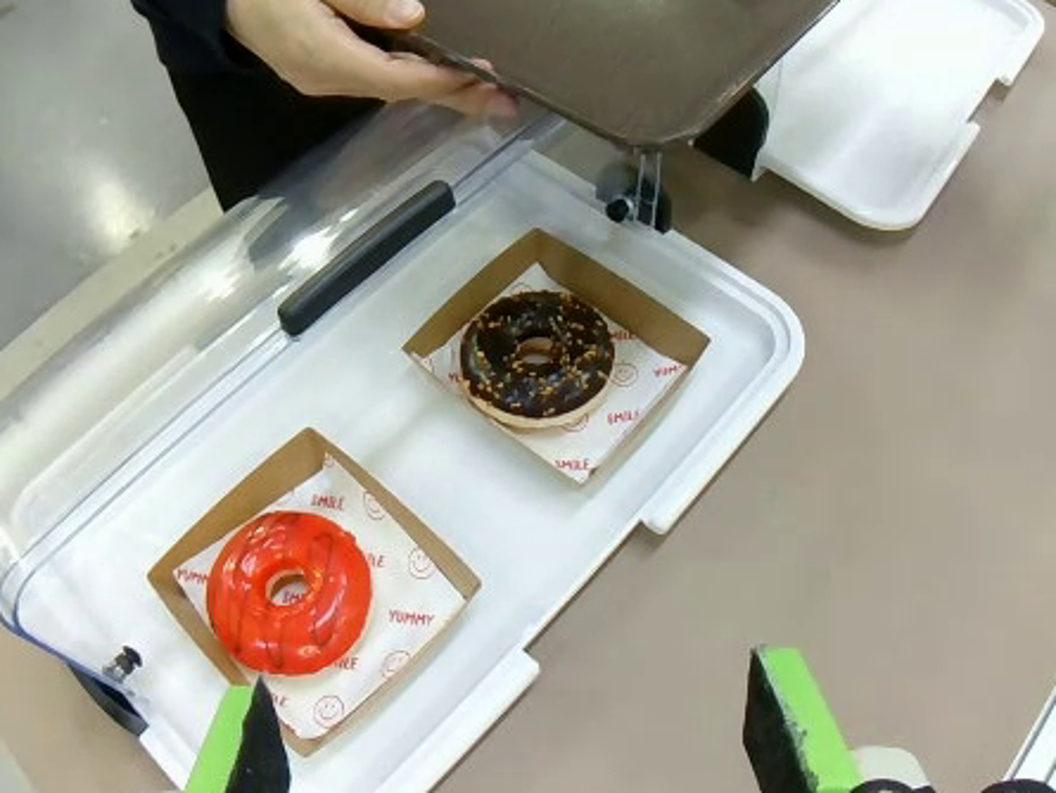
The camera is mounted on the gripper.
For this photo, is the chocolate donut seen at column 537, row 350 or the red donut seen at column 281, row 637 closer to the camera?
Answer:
red donut
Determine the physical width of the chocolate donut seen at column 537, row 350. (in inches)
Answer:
3.6
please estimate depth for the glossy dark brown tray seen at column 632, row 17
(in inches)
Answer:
15.6
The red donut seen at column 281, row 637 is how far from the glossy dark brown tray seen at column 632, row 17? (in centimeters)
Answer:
36.3
